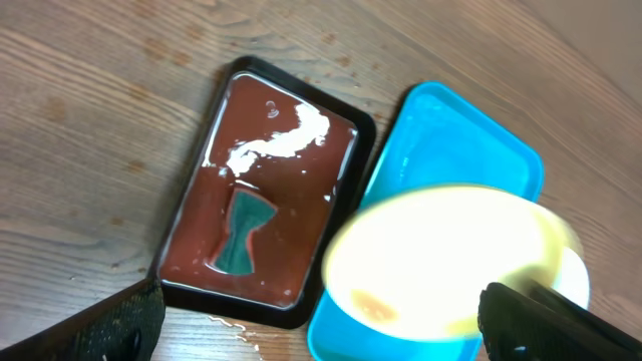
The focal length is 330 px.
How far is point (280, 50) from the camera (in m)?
0.384
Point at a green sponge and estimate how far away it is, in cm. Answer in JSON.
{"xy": [251, 211], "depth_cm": 38.1}
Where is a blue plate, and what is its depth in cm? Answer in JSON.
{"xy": [448, 146], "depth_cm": 48.1}
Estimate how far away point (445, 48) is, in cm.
47.1
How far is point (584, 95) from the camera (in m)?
0.593
